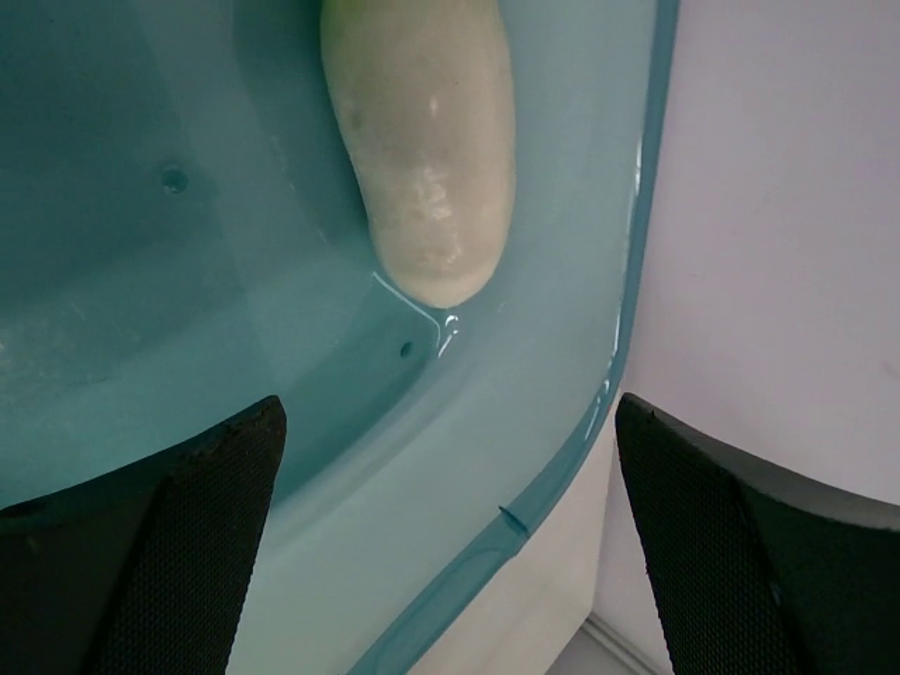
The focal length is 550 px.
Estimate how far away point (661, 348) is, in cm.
45.8
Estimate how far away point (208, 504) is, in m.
0.104
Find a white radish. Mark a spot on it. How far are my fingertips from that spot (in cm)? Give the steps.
Where the fingertips would meet: pixel (448, 407), depth ≈ 14.9 cm
White radish: pixel (416, 69), depth ≈ 15.6 cm
Ahead = object depth - fingertip depth = 15.6 - 14.9 = 0.7 cm
Right of the fingertips ≈ -0.9 cm
Down from the fingertips ≈ -9.5 cm
Straight-line distance = √(ahead² + right² + down²) = √(0.7² + (-0.9)² + (-9.5)²) = 9.6 cm
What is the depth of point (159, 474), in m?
0.092
